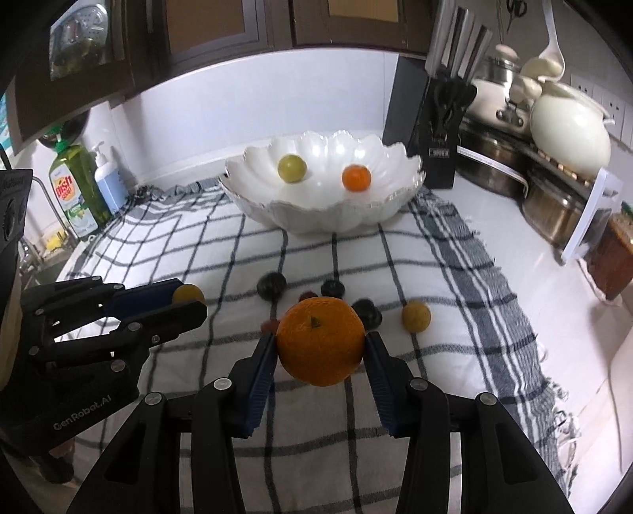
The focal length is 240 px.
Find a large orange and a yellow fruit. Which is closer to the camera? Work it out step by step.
Large orange: at (321, 341), depth ≈ 10.5 cm
Yellow fruit: at (415, 315), depth ≈ 19.0 cm
Comparison: 10.5 < 19.0
Closer to the camera: large orange
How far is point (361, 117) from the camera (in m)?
0.438
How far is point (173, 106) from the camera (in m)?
0.337
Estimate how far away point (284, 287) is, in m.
0.232
